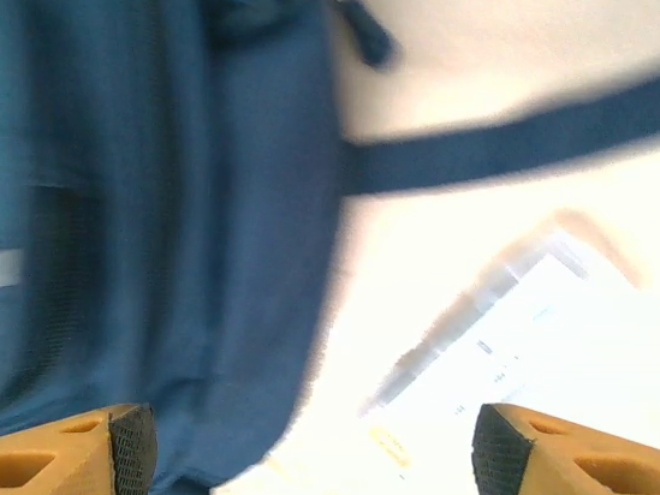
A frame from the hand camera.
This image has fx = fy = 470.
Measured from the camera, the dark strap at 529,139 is 18 cm away.
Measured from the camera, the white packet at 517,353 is 20 cm away.
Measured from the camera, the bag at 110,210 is 14 cm away.
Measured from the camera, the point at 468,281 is 20 cm away.
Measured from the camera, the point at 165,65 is 14 cm away.
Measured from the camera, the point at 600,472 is 7 cm away.
